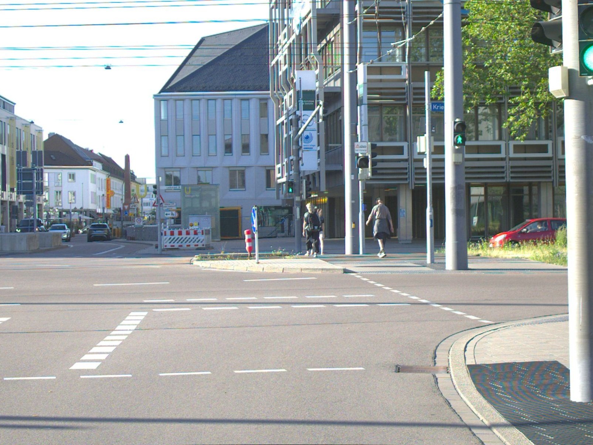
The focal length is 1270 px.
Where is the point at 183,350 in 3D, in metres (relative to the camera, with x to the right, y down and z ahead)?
(-1.22, 1.37, 13.72)

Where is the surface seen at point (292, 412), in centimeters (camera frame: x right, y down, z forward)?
(-3, 141, 952)

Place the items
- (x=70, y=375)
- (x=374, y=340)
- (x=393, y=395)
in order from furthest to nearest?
(x=374, y=340)
(x=70, y=375)
(x=393, y=395)

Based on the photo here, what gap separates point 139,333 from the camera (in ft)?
51.6

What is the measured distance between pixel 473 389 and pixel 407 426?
81.9 inches

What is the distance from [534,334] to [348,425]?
22.0ft

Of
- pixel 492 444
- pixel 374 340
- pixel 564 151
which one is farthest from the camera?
pixel 564 151

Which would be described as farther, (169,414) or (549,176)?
(549,176)

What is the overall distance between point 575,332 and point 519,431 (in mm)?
6997

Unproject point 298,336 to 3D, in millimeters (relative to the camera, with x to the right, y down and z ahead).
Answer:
(23, 1352, 15180)

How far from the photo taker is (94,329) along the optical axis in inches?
638

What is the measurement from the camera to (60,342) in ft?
47.9

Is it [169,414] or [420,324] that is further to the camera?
[420,324]

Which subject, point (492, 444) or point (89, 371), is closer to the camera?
point (492, 444)

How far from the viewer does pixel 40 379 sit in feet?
37.1

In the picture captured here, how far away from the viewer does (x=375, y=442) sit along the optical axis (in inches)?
329

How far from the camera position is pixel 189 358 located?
506 inches

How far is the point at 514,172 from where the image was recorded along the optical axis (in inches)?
2557

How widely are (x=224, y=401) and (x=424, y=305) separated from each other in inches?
407

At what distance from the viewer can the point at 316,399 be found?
1021 cm

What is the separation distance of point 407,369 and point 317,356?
124 cm

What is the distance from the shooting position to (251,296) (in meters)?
21.6

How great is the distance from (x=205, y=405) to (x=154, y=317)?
8141mm
